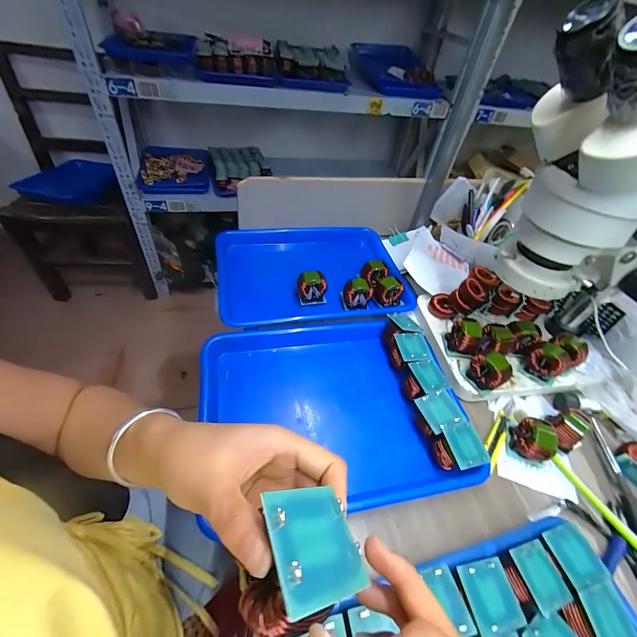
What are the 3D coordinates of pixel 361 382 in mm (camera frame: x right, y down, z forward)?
(62, 93, 459)

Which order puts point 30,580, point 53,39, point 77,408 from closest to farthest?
1. point 30,580
2. point 77,408
3. point 53,39

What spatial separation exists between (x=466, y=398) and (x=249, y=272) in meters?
0.475

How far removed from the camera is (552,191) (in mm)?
319

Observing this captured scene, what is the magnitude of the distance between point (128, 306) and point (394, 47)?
5.435 feet

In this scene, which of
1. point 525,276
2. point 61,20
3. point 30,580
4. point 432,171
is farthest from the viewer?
point 61,20

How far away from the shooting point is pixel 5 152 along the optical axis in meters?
1.323

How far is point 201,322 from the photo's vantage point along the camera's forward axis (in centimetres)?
147.2

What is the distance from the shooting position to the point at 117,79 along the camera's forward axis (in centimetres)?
94.6

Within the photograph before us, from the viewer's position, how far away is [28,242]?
49.07 inches

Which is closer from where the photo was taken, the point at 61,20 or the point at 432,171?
the point at 432,171

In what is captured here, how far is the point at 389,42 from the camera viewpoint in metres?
1.319

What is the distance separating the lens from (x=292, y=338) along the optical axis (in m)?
0.482

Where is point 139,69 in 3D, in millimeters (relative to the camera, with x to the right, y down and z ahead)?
(-565, -784, 1002)

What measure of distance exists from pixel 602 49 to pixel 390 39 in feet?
4.708

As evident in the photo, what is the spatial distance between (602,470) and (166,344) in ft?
5.137

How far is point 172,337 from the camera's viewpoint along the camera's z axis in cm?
151.7

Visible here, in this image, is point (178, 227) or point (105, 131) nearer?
point (105, 131)

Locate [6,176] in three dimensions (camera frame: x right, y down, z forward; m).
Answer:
(-1.350, -0.615, 1.375)

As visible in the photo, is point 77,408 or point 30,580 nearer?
point 30,580

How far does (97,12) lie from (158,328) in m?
1.221

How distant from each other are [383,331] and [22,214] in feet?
4.637

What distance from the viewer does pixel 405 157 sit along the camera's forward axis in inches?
63.77
